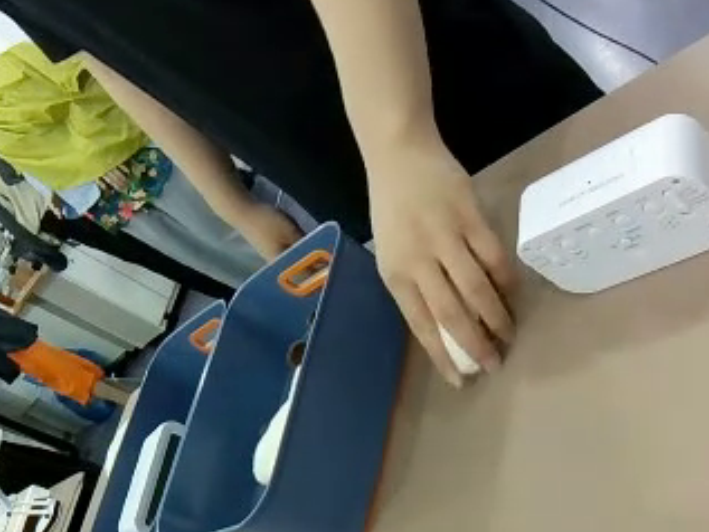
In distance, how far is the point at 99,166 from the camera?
7.045 ft

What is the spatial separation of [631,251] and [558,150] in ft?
0.602

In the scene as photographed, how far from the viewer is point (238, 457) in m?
0.745

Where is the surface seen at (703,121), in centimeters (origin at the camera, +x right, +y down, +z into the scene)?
(23.2, -10.1, 50.7)

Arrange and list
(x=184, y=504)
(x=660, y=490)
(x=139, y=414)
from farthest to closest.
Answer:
(x=139, y=414)
(x=184, y=504)
(x=660, y=490)

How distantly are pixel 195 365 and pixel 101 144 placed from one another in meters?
1.332

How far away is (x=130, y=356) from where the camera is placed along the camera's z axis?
4612mm

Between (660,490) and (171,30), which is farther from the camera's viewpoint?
(171,30)

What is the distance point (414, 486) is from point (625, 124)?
0.306m

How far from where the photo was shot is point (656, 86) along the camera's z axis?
56.7cm

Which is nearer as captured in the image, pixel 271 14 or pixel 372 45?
pixel 372 45

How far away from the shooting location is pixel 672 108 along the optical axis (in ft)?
1.772

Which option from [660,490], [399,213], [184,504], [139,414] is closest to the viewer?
[660,490]

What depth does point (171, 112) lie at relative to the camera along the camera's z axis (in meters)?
0.896

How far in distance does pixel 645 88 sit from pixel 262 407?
46.3 centimetres

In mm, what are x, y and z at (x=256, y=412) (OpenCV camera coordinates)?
(-95, 142, 779)

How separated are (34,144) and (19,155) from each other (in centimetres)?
6.4

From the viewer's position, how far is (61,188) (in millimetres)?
2273

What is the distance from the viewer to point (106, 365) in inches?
181.60

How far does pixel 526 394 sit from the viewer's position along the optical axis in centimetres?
52.0

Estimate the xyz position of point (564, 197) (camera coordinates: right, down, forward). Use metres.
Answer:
(0.124, -0.042, 0.471)

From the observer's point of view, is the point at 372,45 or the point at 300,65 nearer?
the point at 372,45

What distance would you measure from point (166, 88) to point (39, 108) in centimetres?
139.9
